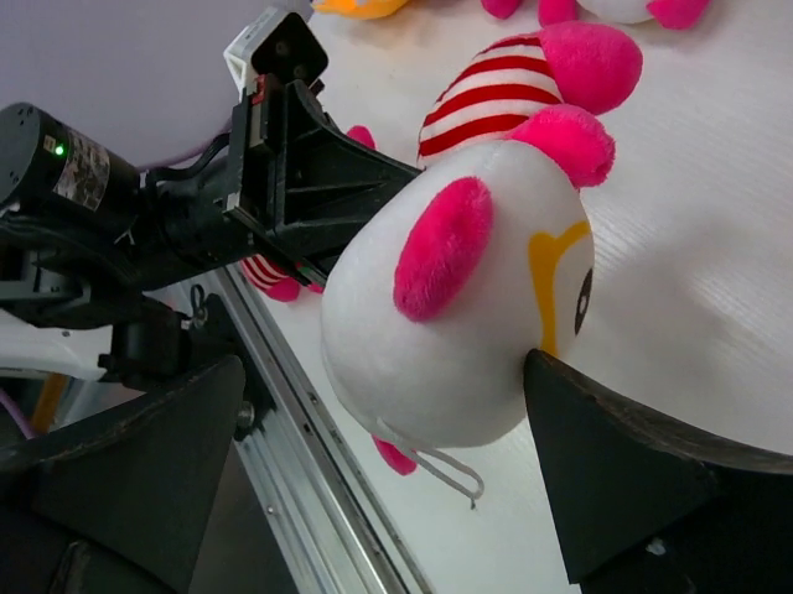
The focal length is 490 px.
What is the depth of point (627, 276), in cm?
32.4
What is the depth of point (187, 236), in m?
0.262
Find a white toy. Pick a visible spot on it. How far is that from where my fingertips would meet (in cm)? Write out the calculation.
Where the fingertips would meet: at (381, 364), depth ≈ 14.9 cm
White toy: at (466, 275), depth ≈ 12.9 cm
Ahead = object depth - fingertip depth = 12.9 - 14.9 = -2.0 cm
Right of the fingertips ≈ 2.3 cm
Down from the fingertips ≈ -2.6 cm
Total distance = √(ahead² + right² + down²) = √((-2.0)² + 2.3² + (-2.6)²) = 4.0 cm
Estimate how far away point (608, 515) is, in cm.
8.9
